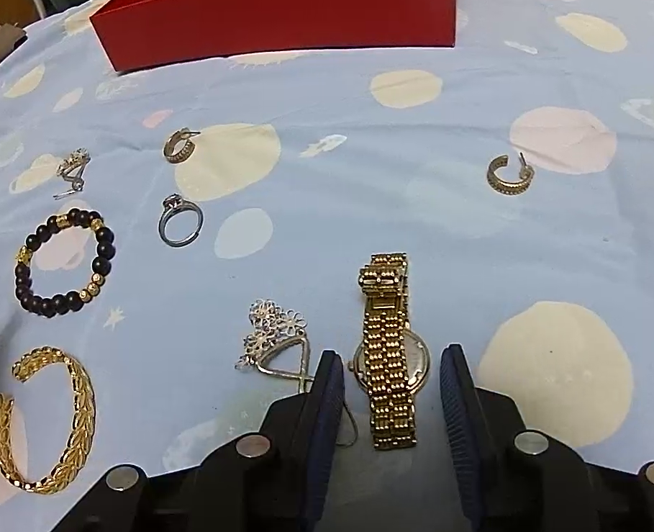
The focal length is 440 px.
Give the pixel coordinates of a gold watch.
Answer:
(388, 347)

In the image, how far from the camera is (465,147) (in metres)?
0.168

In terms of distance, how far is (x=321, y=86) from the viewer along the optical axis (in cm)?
20.9

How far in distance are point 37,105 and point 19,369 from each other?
24.7 centimetres

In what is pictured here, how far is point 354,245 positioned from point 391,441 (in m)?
0.068

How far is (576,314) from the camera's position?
121 mm

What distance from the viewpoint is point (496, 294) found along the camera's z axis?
0.131 meters

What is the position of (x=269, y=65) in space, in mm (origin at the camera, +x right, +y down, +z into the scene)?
(-35, -112, 231)

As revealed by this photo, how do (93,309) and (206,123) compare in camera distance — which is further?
(206,123)

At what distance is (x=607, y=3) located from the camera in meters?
0.222

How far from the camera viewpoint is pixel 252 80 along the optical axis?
225mm

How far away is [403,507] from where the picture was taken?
0.103 metres

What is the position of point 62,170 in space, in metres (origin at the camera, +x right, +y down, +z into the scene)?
(-0.157, -0.053, 0.223)

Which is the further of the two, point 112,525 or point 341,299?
point 341,299

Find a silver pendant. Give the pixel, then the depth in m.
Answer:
(276, 338), 0.139 m

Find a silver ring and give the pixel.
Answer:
(179, 218)

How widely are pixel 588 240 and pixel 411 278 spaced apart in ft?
0.211

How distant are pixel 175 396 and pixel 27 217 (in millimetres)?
156

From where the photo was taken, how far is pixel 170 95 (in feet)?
0.782

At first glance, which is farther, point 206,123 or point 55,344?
point 206,123
